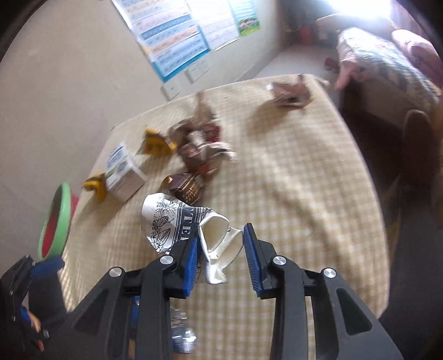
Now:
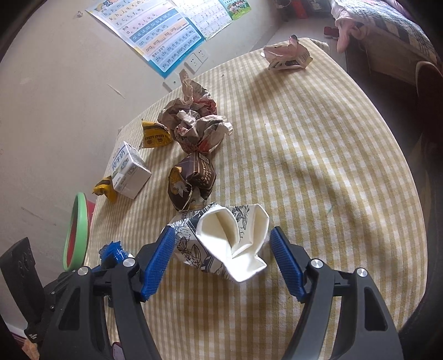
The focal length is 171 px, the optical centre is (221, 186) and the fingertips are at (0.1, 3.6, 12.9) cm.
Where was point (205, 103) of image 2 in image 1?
[211, 128]
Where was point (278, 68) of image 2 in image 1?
[281, 103]
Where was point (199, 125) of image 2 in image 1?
[207, 151]
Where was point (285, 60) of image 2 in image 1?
[288, 96]
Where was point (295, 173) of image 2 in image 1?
[283, 202]
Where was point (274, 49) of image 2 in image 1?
[281, 85]
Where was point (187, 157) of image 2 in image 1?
[185, 173]
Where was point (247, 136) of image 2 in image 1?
[244, 163]
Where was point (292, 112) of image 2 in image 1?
[287, 148]
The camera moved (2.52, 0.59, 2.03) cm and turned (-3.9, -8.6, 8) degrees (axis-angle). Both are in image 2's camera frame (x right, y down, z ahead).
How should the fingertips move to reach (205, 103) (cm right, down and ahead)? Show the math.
Match in image 1: (211, 128)
Lens distortion: small
Corrected for the turn = (211, 128) rotated by (3.9, 8.6, -8) degrees = (228, 115)
Disparity in x = 228 - 205 = 23 px
Pixels from centre = 228 - 221 = 7 px
Depth = (focal length · move right - pixels from centre · move ahead) / disparity = (171 · 2.52 - 7 · 2.03) / 23 = (430.92 - 14.21) / 23 = 416.71 / 23 = 18.1 cm
Right of the camera ≈ -1.9 cm
Down from the camera ≈ -9.6 cm
Offset = (right, down, depth) - fingertips = (-1.9, -9.6, 18.1) - (0.1, 3.6, 12.9) = (-2.0, -13.2, 5.2) cm
Is that point where the fingertips would close? no
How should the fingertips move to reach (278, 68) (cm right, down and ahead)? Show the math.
Match in image 1: (281, 103)
Lens distortion: too large to triangulate
Estimated depth ≈ 18.1 cm
Right of the camera ≈ 7.8 cm
Down from the camera ≈ -16.1 cm
Offset = (right, down, depth) - fingertips = (7.8, -16.1, 18.1) - (0.1, 3.6, 12.9) = (7.7, -19.7, 5.2) cm
Is that point where the fingertips would close? no
